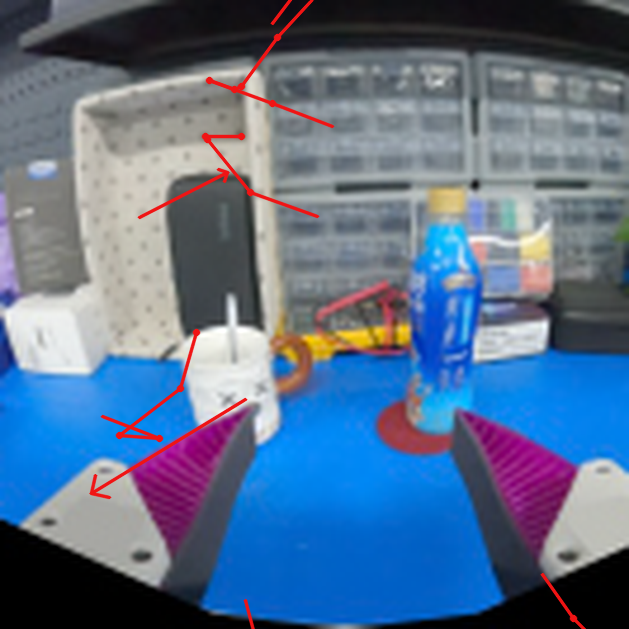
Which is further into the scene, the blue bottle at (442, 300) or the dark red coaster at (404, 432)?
the dark red coaster
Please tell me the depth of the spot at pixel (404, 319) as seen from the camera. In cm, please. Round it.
around 51 centimeters
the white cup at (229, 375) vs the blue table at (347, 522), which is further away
the white cup
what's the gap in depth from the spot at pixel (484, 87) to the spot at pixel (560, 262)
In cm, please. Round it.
around 9 centimeters
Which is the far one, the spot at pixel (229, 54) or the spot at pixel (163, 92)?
the spot at pixel (229, 54)
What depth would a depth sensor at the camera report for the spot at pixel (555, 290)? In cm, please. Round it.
around 47 centimeters
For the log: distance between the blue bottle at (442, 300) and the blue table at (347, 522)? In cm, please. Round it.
around 19 centimeters
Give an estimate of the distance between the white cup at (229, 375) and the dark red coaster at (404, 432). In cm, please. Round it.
around 17 centimeters
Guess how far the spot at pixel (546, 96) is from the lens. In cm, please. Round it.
around 46 centimeters
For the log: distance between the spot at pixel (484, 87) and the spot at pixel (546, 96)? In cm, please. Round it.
around 10 centimeters
